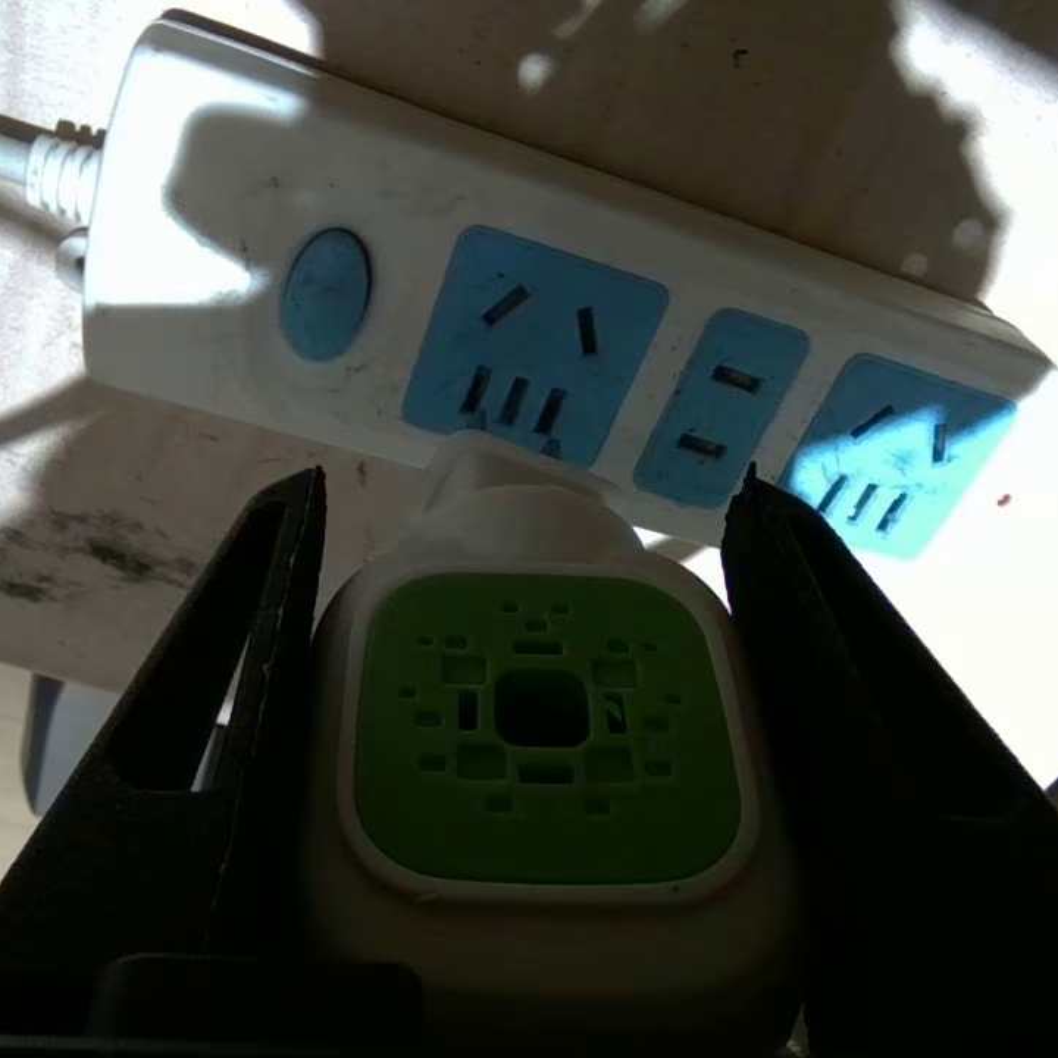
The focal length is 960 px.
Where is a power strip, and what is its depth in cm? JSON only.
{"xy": [376, 281], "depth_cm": 14.8}
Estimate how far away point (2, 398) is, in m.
0.183
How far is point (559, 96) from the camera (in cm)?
16.8
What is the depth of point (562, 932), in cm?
7.4
